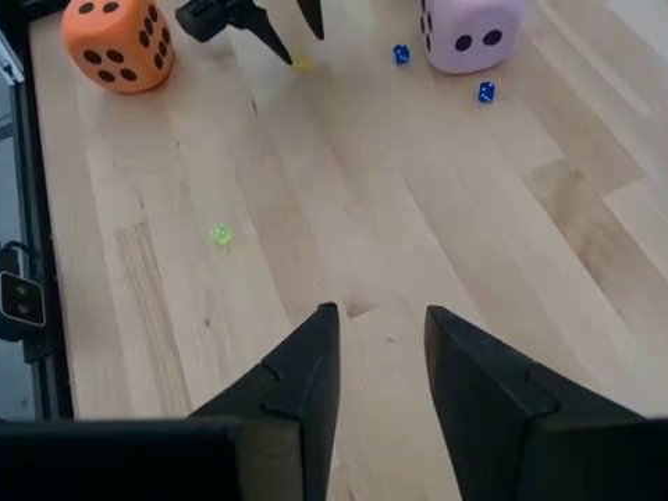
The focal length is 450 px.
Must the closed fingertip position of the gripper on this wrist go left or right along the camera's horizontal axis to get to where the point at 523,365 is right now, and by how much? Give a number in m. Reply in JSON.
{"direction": "right", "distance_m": 0.018}

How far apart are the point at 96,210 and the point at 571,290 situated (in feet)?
1.439

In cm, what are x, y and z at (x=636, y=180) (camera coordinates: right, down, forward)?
(25.7, -6.0, 37.5)

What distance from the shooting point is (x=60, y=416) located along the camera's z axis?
0.368m

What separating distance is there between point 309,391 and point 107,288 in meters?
0.402

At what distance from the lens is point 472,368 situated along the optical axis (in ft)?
0.248

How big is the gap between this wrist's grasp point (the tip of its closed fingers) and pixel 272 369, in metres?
0.044

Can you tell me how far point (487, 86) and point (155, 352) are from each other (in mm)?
384

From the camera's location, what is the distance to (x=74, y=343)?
39.6 centimetres

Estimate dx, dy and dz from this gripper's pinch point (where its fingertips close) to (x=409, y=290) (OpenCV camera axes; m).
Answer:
(0.049, 0.014, 0.258)

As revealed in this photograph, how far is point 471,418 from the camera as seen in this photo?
78mm

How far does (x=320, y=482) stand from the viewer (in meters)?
0.077

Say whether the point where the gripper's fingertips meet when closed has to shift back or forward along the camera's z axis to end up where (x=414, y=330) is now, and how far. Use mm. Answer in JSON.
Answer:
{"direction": "forward", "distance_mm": 244}

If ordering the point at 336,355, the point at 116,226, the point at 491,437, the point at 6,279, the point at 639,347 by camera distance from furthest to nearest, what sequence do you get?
1. the point at 116,226
2. the point at 6,279
3. the point at 639,347
4. the point at 336,355
5. the point at 491,437

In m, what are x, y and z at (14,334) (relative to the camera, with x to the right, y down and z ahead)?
(-0.261, 0.069, 0.372)

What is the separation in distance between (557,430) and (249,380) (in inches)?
1.66

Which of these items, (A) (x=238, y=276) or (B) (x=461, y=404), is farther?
(A) (x=238, y=276)

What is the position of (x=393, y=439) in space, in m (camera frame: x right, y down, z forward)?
(0.043, 0.136, 0.324)

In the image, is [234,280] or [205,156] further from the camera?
[205,156]

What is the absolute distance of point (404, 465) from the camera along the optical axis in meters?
0.316

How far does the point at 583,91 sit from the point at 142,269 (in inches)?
17.51

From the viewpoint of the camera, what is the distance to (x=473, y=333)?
0.087 meters

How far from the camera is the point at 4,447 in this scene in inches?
1.37

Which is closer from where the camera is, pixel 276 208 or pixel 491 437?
pixel 491 437

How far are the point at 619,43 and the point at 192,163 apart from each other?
17.38 inches

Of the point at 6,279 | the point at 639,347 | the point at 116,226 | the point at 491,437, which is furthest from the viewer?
the point at 116,226

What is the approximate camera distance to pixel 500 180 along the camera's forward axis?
395mm
